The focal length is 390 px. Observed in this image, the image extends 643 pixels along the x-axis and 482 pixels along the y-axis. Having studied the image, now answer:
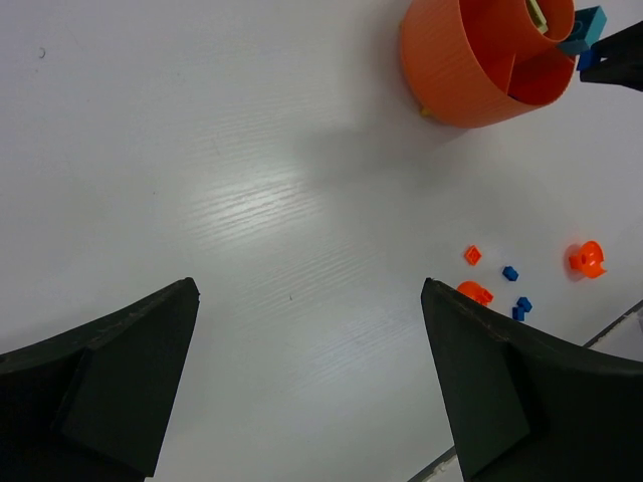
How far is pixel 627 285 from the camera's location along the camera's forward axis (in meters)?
0.55

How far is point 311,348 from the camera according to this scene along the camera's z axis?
13.19 inches

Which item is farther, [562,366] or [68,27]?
[68,27]

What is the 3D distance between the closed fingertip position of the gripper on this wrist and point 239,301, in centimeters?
17.5

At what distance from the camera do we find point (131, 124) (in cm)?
28.2

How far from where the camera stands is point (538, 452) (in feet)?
0.23

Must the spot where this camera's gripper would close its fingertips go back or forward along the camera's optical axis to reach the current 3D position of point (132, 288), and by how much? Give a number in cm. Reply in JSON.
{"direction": "forward", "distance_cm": 12.8}

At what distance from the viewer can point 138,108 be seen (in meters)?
0.28

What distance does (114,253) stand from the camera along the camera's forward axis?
273 mm

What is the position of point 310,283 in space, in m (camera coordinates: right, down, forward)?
(-0.012, 0.036, 0.338)

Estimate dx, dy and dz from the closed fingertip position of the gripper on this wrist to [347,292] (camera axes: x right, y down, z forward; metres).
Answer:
(0.026, 0.027, 0.203)

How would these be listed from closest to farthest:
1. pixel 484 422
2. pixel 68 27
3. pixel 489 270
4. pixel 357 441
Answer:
1. pixel 484 422
2. pixel 68 27
3. pixel 357 441
4. pixel 489 270

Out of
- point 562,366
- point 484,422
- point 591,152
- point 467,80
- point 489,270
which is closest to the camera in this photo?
point 562,366

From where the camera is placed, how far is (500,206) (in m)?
0.44

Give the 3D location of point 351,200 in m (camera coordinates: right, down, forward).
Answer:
(0.024, -0.037, 0.358)

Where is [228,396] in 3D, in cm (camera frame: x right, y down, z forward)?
(-7.5, 12.0, 30.3)

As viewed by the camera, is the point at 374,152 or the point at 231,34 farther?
the point at 374,152

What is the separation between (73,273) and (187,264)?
0.07m

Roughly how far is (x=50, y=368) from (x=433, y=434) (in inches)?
15.38

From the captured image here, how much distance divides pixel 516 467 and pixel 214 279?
0.839 ft

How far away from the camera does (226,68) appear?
0.31m

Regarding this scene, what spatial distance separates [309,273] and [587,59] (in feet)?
0.91

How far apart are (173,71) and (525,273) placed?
41.8cm

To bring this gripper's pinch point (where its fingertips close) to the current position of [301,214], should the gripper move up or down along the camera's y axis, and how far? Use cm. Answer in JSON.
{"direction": "up", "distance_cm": 4.2}

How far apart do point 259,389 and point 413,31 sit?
33.2cm

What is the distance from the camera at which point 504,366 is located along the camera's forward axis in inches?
3.21

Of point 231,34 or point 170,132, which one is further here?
point 231,34
